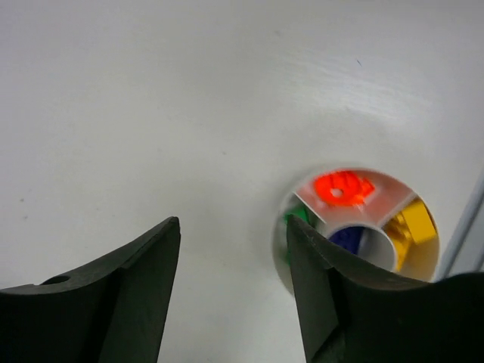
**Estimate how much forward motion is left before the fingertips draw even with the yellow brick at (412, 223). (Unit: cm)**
roughly 5.8 cm

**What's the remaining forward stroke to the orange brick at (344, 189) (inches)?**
roughly 4.6 in

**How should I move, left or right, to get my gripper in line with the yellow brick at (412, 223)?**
right

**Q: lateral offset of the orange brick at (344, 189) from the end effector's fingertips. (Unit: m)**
right 0.113 m

